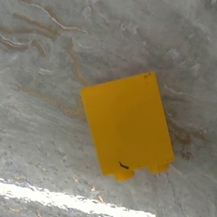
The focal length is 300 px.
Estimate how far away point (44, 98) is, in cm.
13.8
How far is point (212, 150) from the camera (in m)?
0.139
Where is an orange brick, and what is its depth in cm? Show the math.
Location: (126, 124)
Edge pixels: (117, 79), (138, 168)
Size in pixels = √((138 - 117)² + (168 - 79)²) = 91 px
Physical size ≈ 3.8 cm
Depth = focal length · physical size / size in pixels = 300 · 3.8 / 91 = 12.5 cm
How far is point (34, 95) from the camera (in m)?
0.138
